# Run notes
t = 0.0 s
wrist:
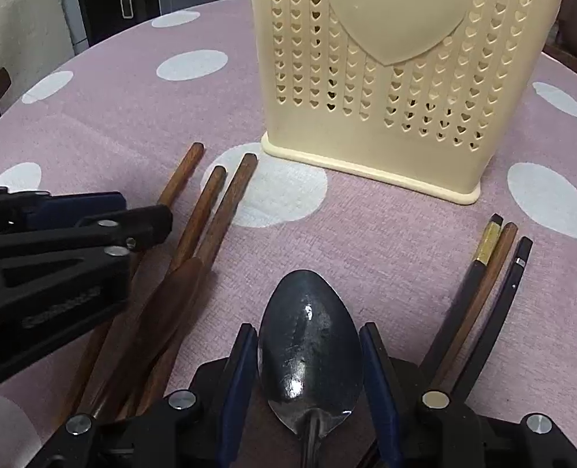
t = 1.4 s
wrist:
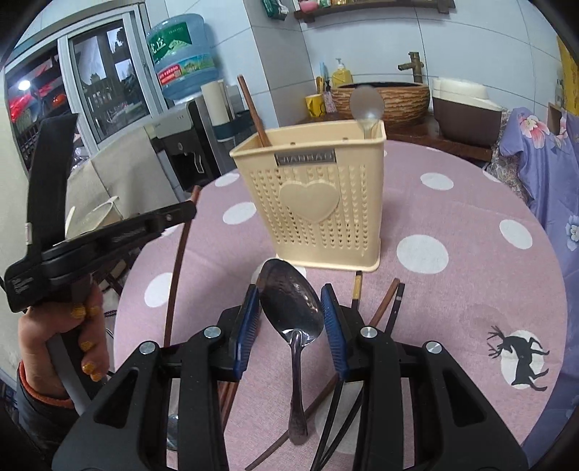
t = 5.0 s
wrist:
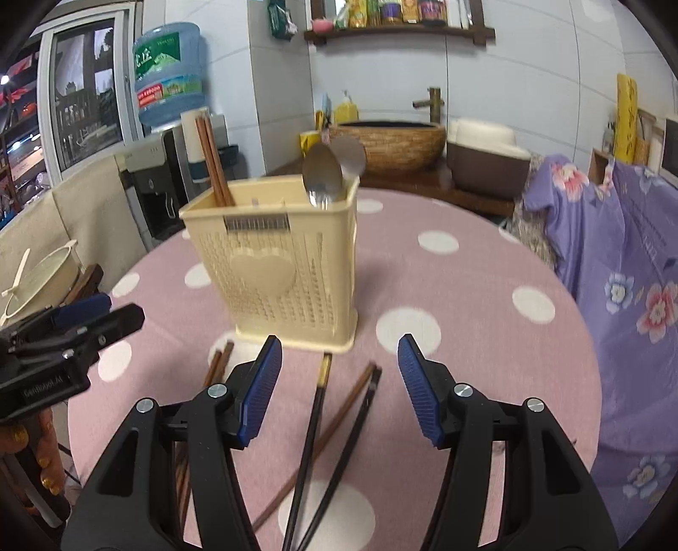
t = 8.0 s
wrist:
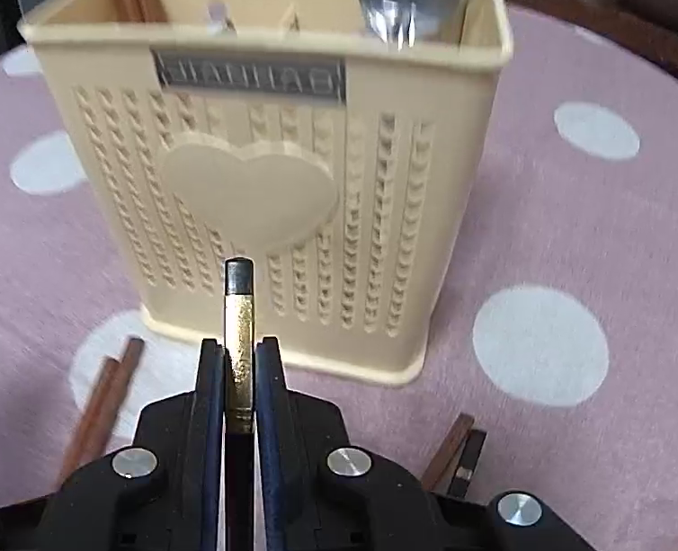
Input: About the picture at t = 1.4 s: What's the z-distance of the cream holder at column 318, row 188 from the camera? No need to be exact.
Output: About 8 in from the camera.
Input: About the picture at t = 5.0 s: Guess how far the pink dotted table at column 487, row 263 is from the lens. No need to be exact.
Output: The depth is 14 in.
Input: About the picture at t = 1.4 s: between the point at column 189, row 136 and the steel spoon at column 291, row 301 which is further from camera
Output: My answer is the point at column 189, row 136.
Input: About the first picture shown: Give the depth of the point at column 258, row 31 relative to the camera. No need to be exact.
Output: The depth is 6 in.
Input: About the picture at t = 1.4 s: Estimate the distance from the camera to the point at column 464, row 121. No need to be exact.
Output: Roughly 16 in.
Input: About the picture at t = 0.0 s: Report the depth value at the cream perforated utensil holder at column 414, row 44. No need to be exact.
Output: 5 in or so.
